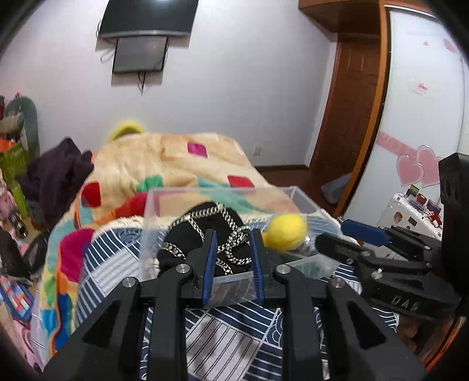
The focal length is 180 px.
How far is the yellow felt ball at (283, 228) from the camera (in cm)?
20.8
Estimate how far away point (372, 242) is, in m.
0.142
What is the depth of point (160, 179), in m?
0.531
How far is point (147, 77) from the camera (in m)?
1.046
